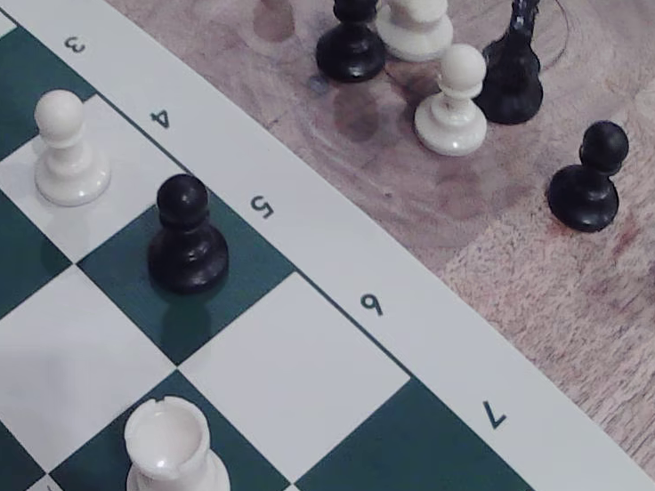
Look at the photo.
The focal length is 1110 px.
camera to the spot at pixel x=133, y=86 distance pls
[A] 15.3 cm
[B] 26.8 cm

[B]

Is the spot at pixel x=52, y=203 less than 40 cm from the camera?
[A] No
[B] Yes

[B]

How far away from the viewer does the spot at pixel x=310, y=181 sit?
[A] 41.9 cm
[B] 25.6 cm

[B]

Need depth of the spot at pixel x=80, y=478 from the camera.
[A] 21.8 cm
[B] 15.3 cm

[A]

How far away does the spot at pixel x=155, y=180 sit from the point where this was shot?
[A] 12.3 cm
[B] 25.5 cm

[B]

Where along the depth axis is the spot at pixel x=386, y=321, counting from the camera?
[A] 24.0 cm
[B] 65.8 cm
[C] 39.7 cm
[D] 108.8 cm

[A]

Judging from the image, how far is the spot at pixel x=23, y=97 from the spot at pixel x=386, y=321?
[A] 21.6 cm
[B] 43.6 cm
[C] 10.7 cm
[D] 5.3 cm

[C]

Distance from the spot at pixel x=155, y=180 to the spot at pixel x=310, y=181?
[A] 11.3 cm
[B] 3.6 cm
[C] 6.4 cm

[B]

